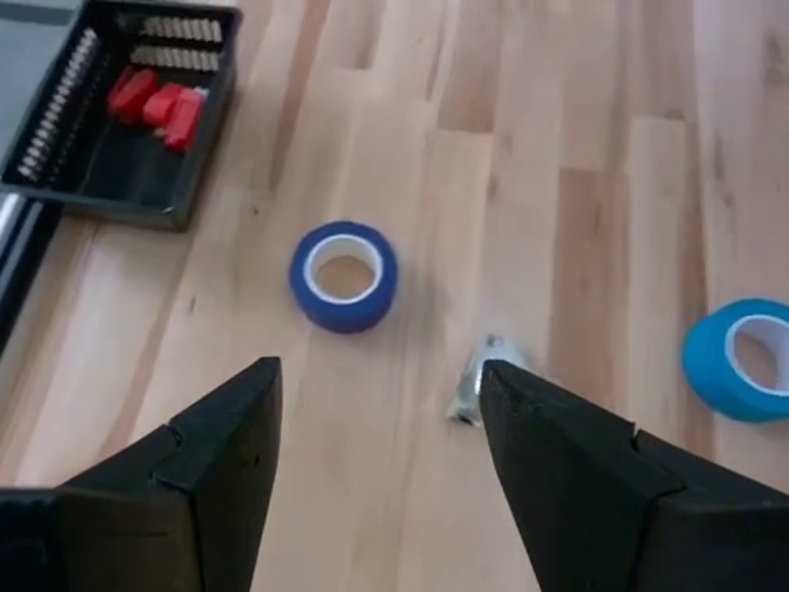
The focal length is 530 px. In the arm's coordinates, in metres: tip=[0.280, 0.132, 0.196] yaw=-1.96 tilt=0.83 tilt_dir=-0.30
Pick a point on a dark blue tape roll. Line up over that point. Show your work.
Dark blue tape roll: at (344, 278)
Where the gripper would land: (392, 505)
Error right in the image ≈ -0.023 m
Error up in the image ≈ 0.130 m
Image right, in the arm's axes = (cos(yaw), sin(yaw)) = (cos(-1.96), sin(-1.96)) = (-0.379, -0.925)
Image up, in the arm's axes = (-sin(yaw), cos(yaw)) = (0.925, -0.379)
Move = error right × image right + error up × image up = -0.023 × (-0.379, -0.925) + 0.130 × (0.925, -0.379) = (0.129, -0.028) m
Goal = tip + move = (0.280, 0.132) + (0.129, -0.028) = (0.409, 0.104) m
Length of the move = √(0.129² + (-0.028)²) = 0.132 m
Lined up already (within 0.02 m)? 0.132 ≥ 0.02, so no
